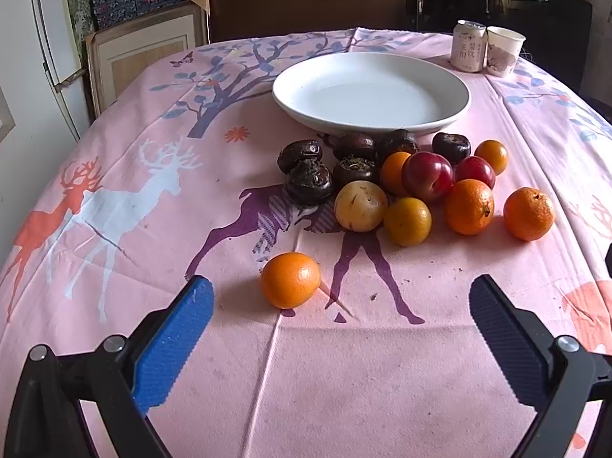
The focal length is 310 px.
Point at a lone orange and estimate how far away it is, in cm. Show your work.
Location: (290, 279)
Edge pixels: (271, 259), (308, 299)
Size in pixels = sqrt((308 - 271)**2 + (299 - 259)**2) = 54 px
True size ~ 3.5 cm
Distance = focal length * true size / size in pixels = 310 * 3.5 / 54 = 20.1 cm
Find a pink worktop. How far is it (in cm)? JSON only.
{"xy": [369, 390], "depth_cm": 15.2}
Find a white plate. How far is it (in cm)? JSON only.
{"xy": [369, 94], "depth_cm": 41.6}
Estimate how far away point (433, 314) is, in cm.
18.9
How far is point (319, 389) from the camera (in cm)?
15.4
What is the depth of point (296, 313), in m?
0.196
